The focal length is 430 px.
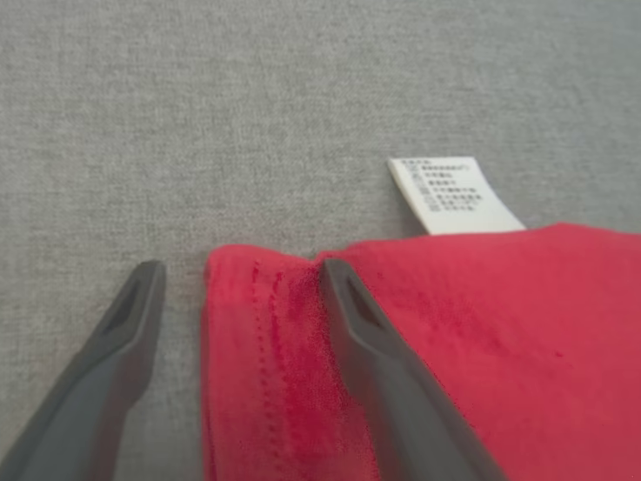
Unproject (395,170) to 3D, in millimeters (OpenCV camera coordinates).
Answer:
(22, -21, 133)

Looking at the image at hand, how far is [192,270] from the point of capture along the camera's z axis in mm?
104

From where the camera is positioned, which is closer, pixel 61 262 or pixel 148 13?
pixel 61 262

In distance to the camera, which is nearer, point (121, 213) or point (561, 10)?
point (121, 213)

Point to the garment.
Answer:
(564, 363)

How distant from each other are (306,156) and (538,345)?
3.08 inches

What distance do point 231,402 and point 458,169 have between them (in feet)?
0.32

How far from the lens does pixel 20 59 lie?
0.344 ft

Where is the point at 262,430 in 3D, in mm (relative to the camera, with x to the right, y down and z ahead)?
(-12, 40, 89)

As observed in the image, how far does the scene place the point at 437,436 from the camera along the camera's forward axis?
0.07 metres

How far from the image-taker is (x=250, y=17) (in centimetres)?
14.0

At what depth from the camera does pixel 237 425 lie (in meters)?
0.09

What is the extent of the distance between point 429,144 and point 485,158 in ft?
0.06

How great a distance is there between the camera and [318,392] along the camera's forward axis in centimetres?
9.4

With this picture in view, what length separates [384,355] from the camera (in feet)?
0.27

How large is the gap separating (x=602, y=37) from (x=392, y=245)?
0.15m

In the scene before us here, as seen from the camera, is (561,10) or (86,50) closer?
(86,50)

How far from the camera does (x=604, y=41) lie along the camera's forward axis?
0.19m
